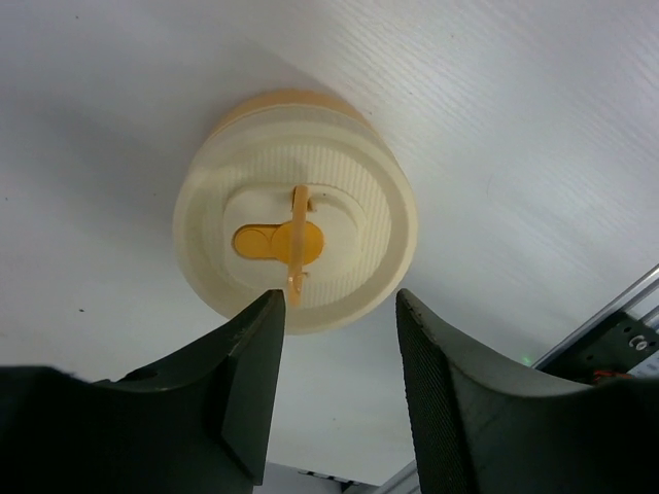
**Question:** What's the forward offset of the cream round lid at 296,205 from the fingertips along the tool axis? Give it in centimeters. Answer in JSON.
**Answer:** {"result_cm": 4.7}

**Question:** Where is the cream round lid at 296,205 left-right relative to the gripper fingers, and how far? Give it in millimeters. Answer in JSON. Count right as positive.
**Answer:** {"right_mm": -18}

